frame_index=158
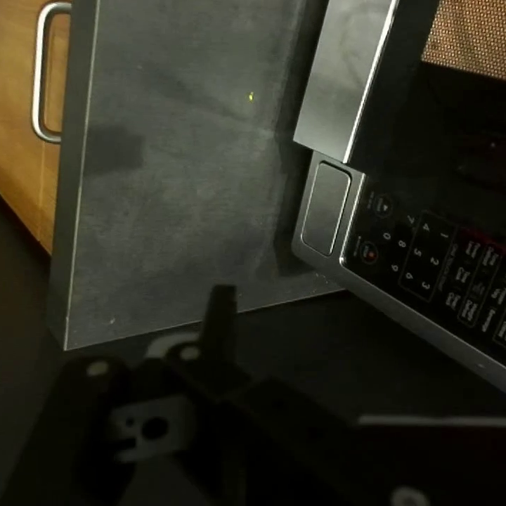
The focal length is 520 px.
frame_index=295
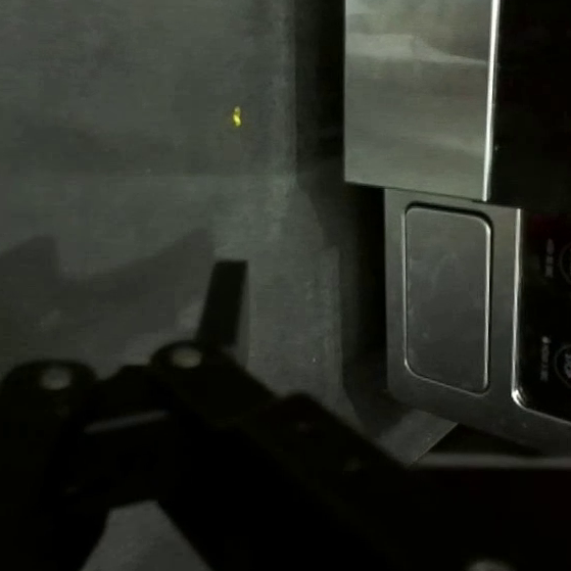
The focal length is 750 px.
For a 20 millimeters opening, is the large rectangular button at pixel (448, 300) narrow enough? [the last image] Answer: Nope
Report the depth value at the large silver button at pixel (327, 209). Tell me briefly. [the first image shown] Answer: 392 millimeters from the camera.
